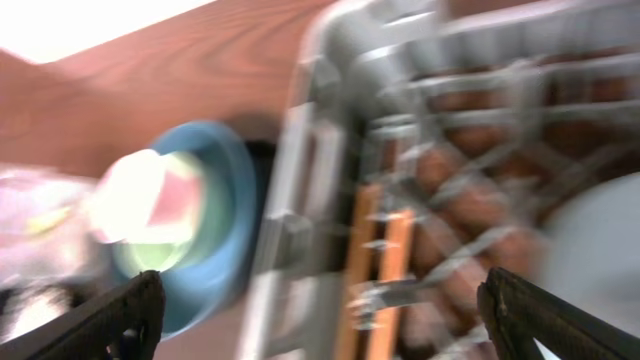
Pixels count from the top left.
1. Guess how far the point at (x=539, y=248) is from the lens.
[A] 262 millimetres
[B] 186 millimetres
B
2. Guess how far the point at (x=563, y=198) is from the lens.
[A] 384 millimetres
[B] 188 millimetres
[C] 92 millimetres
B
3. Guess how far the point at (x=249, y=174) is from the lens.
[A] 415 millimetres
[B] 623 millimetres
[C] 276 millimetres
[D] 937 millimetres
C
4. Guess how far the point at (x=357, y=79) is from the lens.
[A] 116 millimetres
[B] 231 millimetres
B
